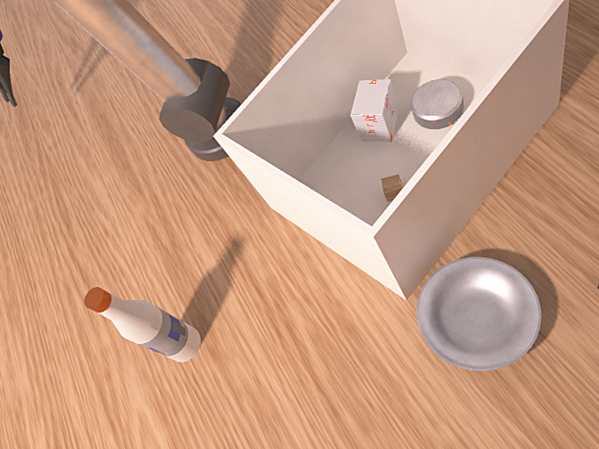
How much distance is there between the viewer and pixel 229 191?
1.00 metres

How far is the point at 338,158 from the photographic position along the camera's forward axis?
0.95 meters

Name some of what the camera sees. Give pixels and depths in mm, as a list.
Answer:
- cube [391,186]: 851 mm
- bowl [479,314]: 744 mm
- bottle [146,324]: 755 mm

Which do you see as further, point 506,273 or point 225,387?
point 225,387

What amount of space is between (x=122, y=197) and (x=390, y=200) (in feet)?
1.84

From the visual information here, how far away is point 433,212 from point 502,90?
0.567 feet

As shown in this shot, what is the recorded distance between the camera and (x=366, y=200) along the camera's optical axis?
35.01 inches

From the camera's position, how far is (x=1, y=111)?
1398 mm

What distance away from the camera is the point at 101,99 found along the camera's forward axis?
1272 millimetres

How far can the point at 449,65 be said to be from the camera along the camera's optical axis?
948mm

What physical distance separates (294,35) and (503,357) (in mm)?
778

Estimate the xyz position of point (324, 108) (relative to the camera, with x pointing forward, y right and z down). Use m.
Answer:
(0.909, 0.043, -0.198)

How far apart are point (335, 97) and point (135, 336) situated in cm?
50.5

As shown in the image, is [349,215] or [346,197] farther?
[346,197]

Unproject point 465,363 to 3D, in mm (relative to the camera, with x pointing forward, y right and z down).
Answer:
(701, 217, 182)

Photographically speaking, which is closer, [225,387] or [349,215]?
[349,215]

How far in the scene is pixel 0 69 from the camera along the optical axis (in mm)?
1032

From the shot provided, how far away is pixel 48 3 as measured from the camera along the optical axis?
1.57m
